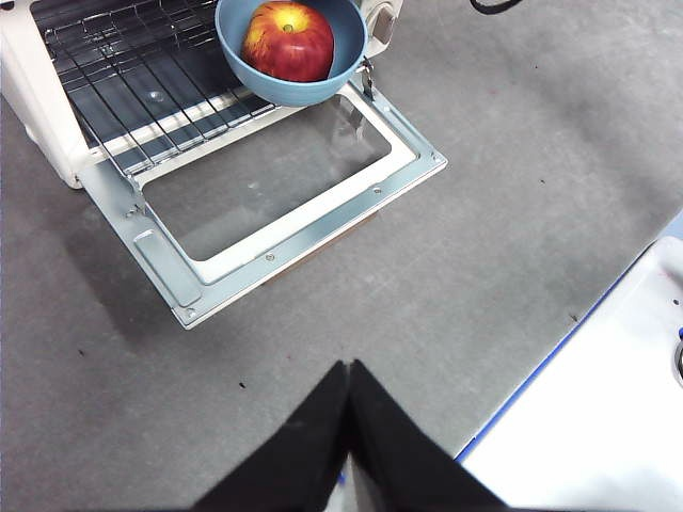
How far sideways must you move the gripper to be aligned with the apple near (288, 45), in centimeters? Left 5.2cm
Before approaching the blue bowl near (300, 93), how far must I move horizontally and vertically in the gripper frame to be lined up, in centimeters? Left 4.2cm and up 5.7cm
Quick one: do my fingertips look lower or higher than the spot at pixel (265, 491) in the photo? Higher
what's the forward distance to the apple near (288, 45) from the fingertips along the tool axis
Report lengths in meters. 0.336m
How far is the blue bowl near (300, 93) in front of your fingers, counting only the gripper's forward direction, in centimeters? 32.0cm
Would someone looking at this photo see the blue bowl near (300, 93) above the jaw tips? Yes
